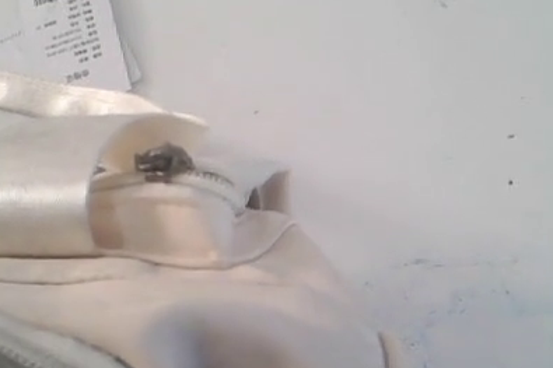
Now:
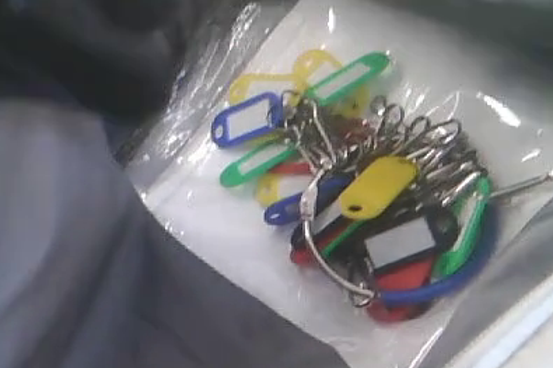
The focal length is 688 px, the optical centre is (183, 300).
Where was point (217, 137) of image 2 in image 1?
out of view
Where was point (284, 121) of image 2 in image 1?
out of view
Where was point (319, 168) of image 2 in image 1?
out of view
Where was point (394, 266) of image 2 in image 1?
out of view
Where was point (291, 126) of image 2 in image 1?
out of view
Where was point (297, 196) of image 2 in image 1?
out of view
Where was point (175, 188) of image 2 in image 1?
out of view
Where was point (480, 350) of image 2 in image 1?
out of view
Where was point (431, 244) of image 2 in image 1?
out of view
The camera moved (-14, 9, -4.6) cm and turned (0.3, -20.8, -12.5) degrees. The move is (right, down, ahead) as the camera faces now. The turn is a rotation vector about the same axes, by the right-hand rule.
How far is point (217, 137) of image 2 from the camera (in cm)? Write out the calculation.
In image 1: out of view, so can't triangulate
Estimated depth ~ 39.3 cm
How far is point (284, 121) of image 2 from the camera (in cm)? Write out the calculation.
In image 1: out of view, so can't triangulate
Estimated depth ~ 36.3 cm
